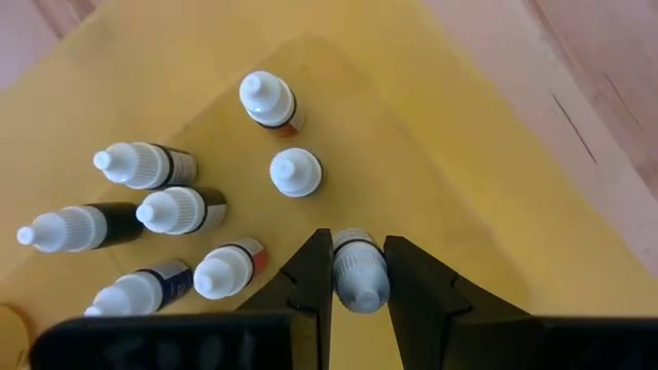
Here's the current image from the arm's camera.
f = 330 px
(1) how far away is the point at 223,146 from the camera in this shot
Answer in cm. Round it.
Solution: about 15 centimeters
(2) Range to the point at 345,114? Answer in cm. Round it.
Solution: about 15 centimeters
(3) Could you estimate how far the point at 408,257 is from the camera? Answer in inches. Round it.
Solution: about 3 inches
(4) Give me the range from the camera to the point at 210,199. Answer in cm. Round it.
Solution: about 14 centimeters
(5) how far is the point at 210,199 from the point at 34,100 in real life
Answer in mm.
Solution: about 109 millimeters
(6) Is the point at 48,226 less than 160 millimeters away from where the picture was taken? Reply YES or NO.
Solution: YES
